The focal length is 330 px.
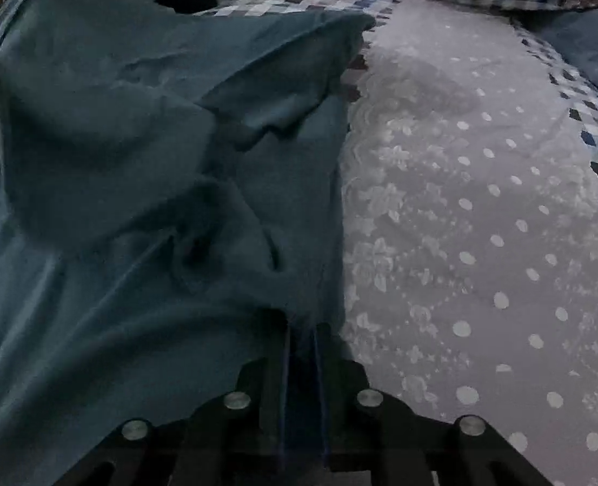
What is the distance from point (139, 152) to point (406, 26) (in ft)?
1.298

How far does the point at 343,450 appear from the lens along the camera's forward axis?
6.4 cm

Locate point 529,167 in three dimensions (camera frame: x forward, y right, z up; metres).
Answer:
(0.211, 0.180, 0.060)

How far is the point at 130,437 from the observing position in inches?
2.41

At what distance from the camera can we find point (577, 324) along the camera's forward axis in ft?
0.443

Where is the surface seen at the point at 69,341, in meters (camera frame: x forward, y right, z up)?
(0.120, -0.104, -0.044)

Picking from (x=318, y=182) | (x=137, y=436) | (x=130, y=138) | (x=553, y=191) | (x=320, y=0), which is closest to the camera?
(x=137, y=436)

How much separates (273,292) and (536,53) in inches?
23.28

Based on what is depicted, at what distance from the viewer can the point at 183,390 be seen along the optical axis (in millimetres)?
118

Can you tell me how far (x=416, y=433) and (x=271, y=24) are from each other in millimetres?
318

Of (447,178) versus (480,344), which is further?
(447,178)

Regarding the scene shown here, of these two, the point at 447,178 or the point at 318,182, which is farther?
the point at 447,178

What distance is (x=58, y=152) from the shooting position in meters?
0.129

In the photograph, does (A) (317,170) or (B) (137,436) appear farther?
(A) (317,170)

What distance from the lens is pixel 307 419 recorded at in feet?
0.366

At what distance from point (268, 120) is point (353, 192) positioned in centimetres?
7.0

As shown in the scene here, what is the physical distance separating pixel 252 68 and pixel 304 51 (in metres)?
0.040

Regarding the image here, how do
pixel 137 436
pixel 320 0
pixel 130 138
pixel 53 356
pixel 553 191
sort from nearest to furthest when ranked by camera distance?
pixel 137 436, pixel 53 356, pixel 130 138, pixel 553 191, pixel 320 0

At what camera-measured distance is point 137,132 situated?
0.147 metres

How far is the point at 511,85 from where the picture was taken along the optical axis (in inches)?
11.33

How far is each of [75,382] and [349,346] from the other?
0.404 feet

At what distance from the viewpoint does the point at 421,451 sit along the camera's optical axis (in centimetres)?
5.8

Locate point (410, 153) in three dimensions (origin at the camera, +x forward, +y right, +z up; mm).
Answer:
(214, 76, 61)
